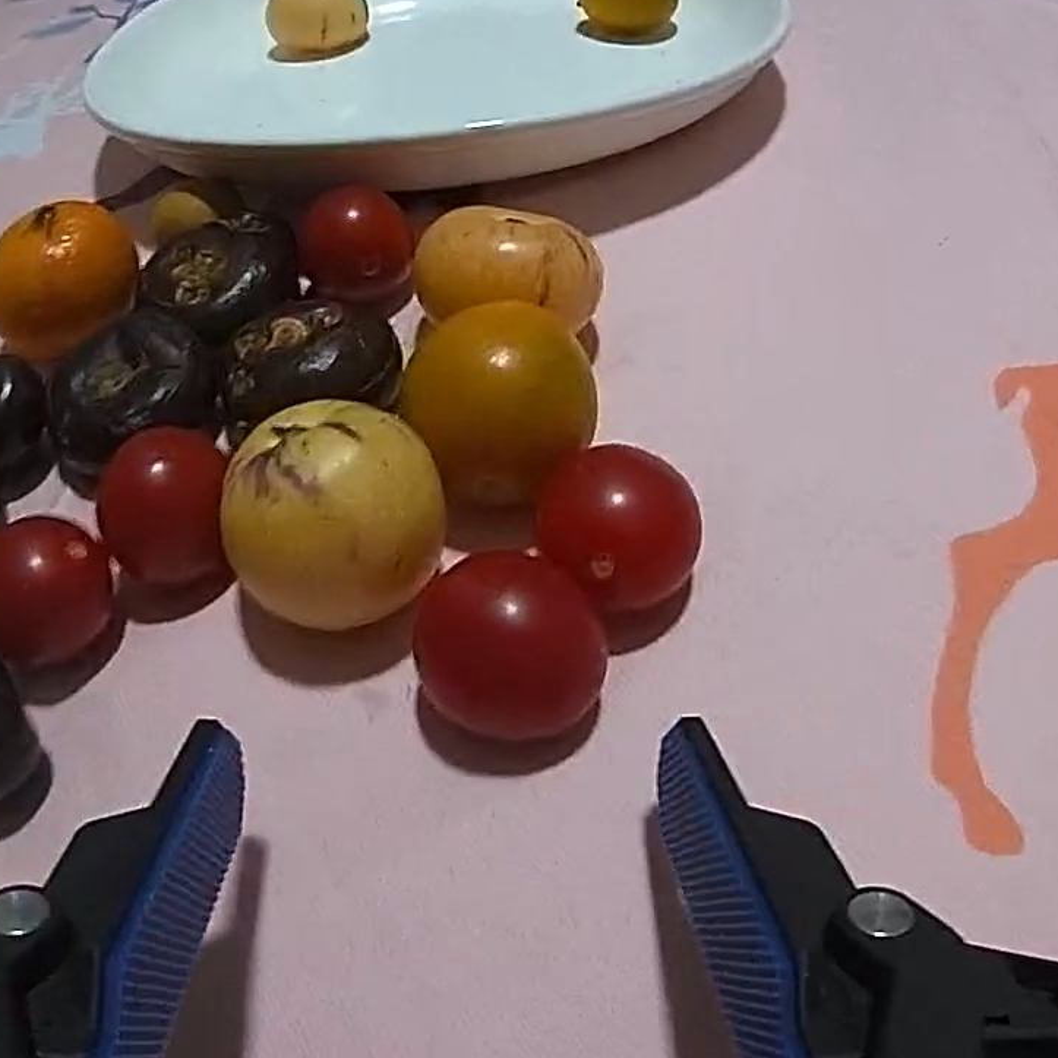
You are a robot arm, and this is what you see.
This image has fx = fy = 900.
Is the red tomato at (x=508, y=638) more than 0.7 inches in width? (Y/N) Y
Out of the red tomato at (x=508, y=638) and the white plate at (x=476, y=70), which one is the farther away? The white plate
